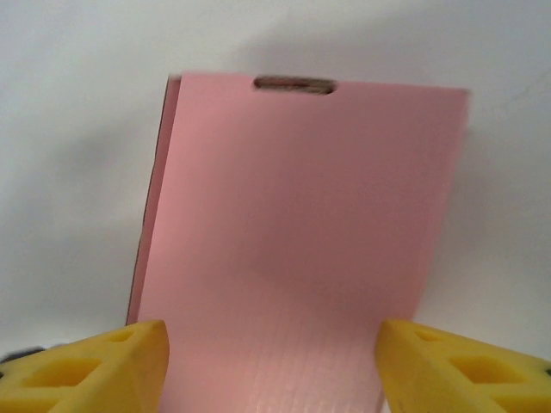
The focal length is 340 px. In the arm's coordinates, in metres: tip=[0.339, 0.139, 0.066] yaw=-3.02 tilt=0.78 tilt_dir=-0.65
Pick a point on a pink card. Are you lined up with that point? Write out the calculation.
Pink card: at (295, 212)
Going straight down, the gripper lands at: (299, 324)
Gap right in the picture: about -0.002 m
Gap up in the picture: about 0.033 m
Picture right, in the arm's axes = (cos(yaw), sin(yaw)) = (cos(-3.02), sin(-3.02)) = (-0.993, -0.121)
Picture up, in the arm's axes = (-sin(yaw), cos(yaw)) = (0.121, -0.993)
Move = gap right * picture right + gap up * picture up = -0.002 * (-0.993, -0.121) + 0.033 * (0.121, -0.993) = (0.006, -0.033) m
New position = tip + move = (0.339, 0.139) + (0.006, -0.033) = (0.345, 0.106) m
Distance to move = sqrt(0.006^2 + (-0.033)^2) = 0.034 m
Lined up (within 0.02 m)? 0.034 >= 0.02, so no
